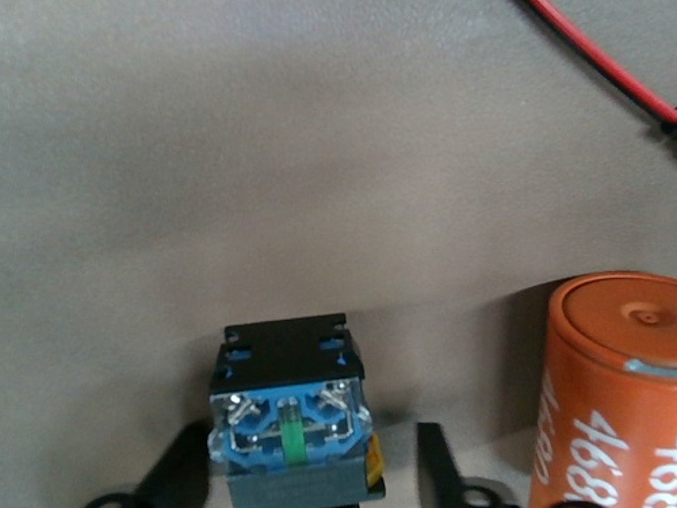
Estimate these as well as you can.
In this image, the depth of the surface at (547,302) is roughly 14cm.
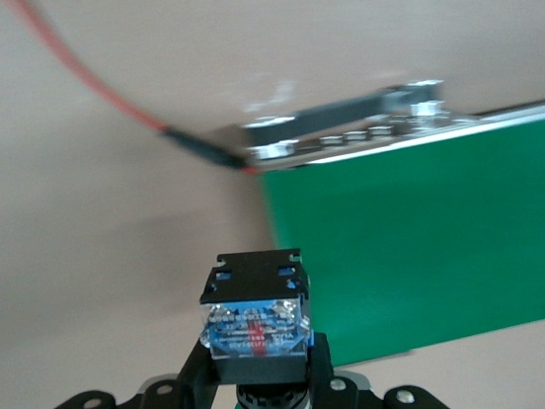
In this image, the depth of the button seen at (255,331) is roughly 13cm.
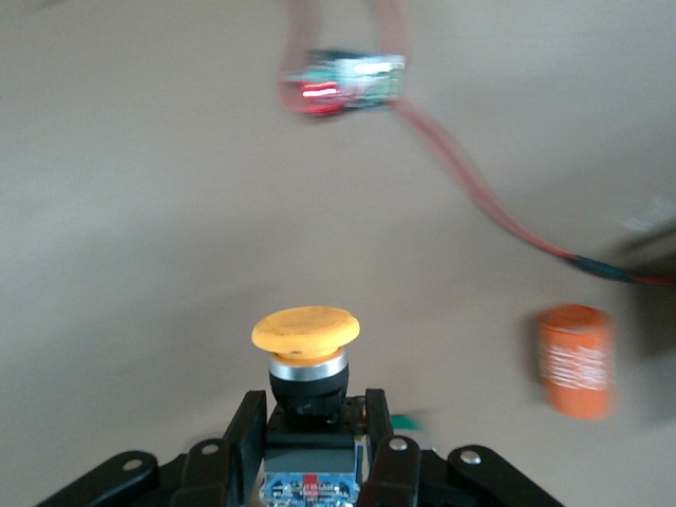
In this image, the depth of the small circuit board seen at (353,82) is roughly 27cm.
